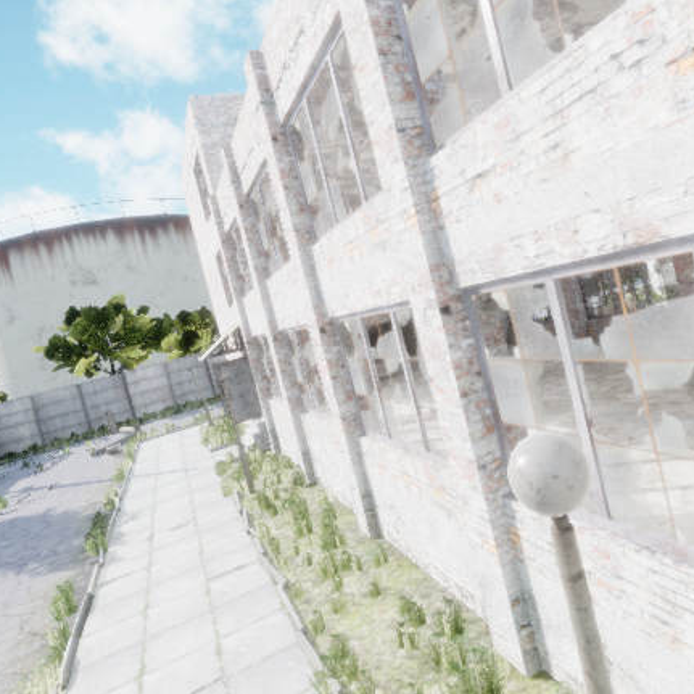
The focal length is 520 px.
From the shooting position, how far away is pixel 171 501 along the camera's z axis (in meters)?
15.9

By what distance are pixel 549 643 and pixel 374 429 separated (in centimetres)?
500

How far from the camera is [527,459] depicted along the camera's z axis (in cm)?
190

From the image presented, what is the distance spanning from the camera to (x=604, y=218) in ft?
10.3

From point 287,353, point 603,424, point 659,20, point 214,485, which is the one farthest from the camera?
point 214,485

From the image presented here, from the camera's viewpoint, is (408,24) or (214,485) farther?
(214,485)

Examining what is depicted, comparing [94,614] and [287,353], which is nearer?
[94,614]

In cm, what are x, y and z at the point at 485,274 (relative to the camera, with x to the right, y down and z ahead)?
(127, -67, 454)

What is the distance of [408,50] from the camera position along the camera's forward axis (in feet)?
16.3

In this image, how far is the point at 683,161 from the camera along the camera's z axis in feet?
8.41

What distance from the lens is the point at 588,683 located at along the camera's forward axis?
2.02m

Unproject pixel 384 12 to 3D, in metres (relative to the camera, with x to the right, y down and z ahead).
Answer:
(0.39, -3.35, 4.95)

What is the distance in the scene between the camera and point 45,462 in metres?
30.6

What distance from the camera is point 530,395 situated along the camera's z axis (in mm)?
11838

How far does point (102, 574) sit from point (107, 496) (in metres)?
7.73

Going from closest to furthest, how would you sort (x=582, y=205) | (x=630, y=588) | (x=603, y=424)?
(x=582, y=205)
(x=630, y=588)
(x=603, y=424)

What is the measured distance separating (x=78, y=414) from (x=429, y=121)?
40.7 metres

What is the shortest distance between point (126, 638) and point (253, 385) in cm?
1109

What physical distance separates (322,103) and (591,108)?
7140 mm

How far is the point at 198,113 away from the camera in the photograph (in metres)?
17.8

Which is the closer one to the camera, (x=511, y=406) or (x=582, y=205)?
(x=582, y=205)

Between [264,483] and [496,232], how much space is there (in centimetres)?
1116

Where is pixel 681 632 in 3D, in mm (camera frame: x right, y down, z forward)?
(2356, 1990, 3471)
